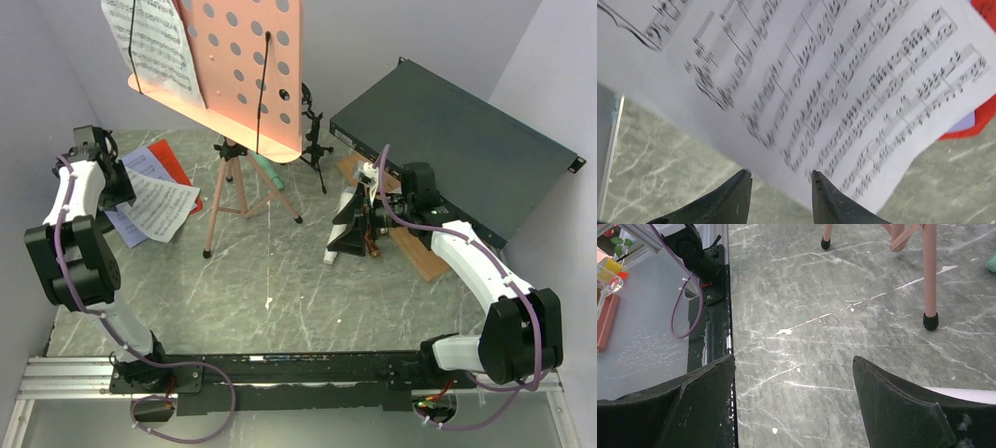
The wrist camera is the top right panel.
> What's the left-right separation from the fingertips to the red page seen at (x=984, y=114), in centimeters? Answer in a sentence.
Relative to the jaws, the side-to-side position of the red page seen at (x=984, y=114) is 18.1 cm to the right.
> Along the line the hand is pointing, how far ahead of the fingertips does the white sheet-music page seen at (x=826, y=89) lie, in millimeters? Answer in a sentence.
The along-axis distance from the fingertips to the white sheet-music page seen at (x=826, y=89) works out to 84 mm.
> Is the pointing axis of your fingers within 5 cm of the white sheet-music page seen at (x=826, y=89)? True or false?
true
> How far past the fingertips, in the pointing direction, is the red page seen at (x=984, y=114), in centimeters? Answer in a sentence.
Measured along the approach axis, the fingertips are short of the red page seen at (x=984, y=114) by 9.0 cm.
